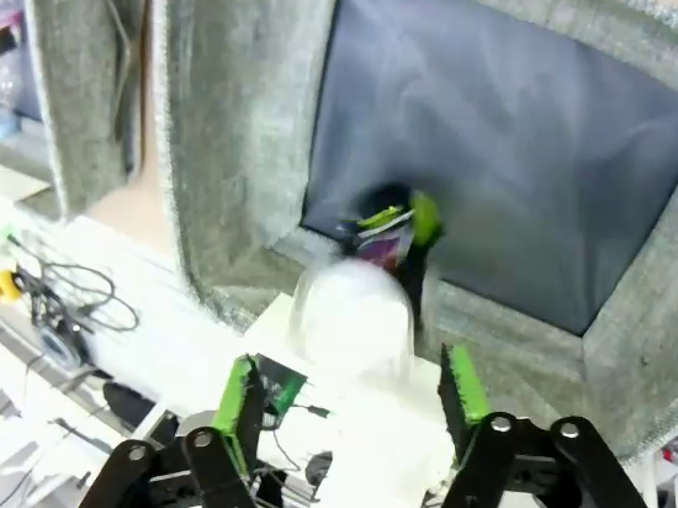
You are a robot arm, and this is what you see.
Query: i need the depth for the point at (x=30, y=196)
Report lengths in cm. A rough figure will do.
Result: From the viewpoint of this photo, the point at (x=30, y=196) is 30 cm away.
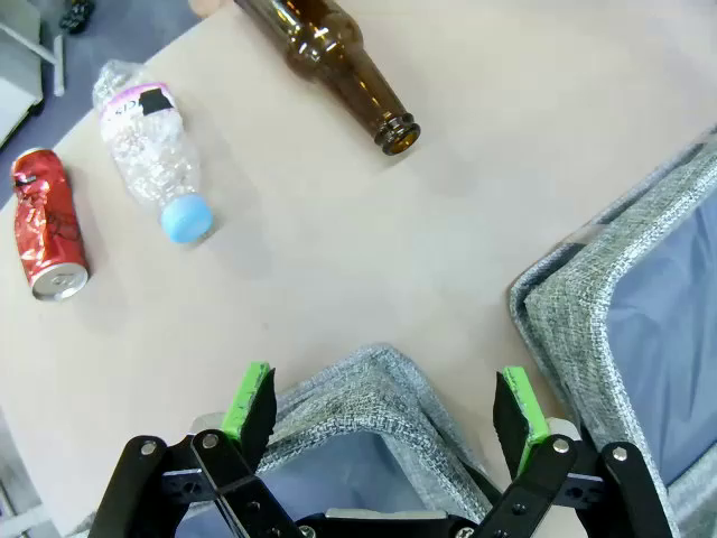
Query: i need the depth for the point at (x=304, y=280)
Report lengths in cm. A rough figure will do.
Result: From the viewpoint of this photo, the point at (x=304, y=280) is 25 cm away.
